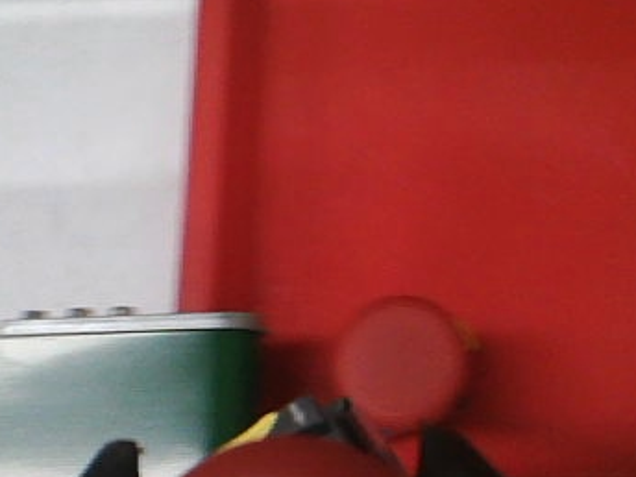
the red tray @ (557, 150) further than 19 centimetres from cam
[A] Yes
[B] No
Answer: A
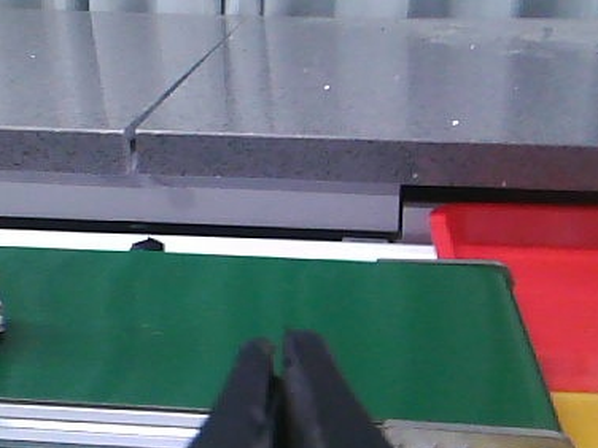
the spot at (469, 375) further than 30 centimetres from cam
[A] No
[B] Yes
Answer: B
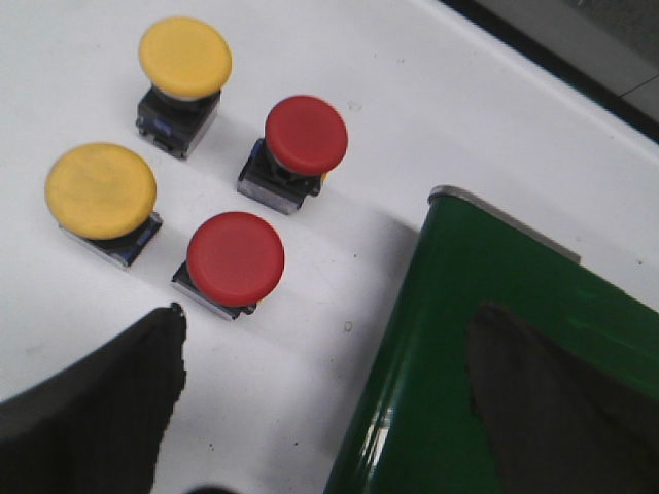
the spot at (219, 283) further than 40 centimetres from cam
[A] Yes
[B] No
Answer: B
